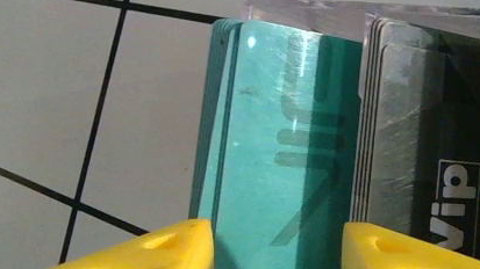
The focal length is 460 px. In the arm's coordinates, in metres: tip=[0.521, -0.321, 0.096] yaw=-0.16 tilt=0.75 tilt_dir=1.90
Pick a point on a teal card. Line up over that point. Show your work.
Teal card: pixel (284, 145)
Where the gripper would land: (314, 229)
Error right in the picture ≈ -0.006 m
Error up in the picture ≈ 0.021 m
Picture right, in the arm's axes = (cos(yaw), sin(yaw)) = (cos(-0.16), sin(-0.16)) = (0.987, -0.159)
Picture up, in the arm's axes = (-sin(yaw), cos(yaw)) = (0.159, 0.987)
Move = error right × picture right + error up × picture up = -0.006 × (0.987, -0.159) + 0.021 × (0.159, 0.987) = (-0.003, 0.022) m
Target = tip + move = (0.521, -0.321) + (-0.003, 0.022) = (0.518, -0.299) m
Distance to move = √((-0.003)² + 0.022²) = 0.022 m
Lined up before the move (within 0.02 m)? 0.022 ≥ 0.02, so no
